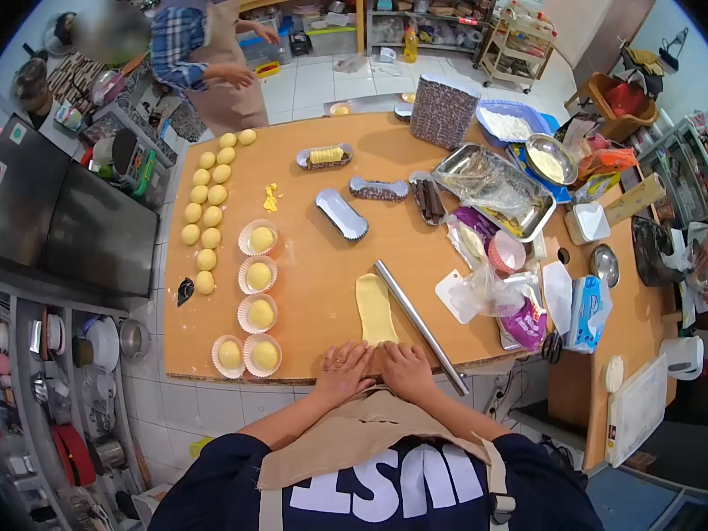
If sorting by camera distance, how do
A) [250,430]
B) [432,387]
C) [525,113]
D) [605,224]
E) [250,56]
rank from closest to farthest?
1. [250,430]
2. [432,387]
3. [605,224]
4. [525,113]
5. [250,56]

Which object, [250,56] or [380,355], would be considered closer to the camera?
[380,355]

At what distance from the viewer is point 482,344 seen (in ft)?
1.80

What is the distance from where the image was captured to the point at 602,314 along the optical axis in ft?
1.43

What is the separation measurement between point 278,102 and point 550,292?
2.01 m

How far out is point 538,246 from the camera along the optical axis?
1.793 feet

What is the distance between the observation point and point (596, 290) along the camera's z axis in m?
0.48

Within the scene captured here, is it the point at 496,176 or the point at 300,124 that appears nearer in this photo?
the point at 496,176

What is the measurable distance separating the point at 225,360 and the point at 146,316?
4.019 feet

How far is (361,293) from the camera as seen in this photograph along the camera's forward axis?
1.952 feet

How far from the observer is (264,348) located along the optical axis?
0.56 m

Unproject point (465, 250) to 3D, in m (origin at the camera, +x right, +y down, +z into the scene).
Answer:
(0.262, -0.038, 0.604)

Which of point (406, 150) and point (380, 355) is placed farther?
point (406, 150)

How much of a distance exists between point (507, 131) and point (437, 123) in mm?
264

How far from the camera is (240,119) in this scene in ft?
2.98

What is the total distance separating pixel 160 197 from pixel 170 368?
1.53 meters

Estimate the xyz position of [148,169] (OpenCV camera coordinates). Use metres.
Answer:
(-1.317, -0.632, 1.295)

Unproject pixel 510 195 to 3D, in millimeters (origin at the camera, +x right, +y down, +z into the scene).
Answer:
(402, -185, 604)

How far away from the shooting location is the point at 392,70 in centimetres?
173.9

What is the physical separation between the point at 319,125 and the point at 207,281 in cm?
53.9

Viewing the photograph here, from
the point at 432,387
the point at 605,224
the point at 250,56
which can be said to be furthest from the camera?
the point at 250,56

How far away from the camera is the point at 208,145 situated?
2.291 feet

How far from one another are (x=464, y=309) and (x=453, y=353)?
0.10 m
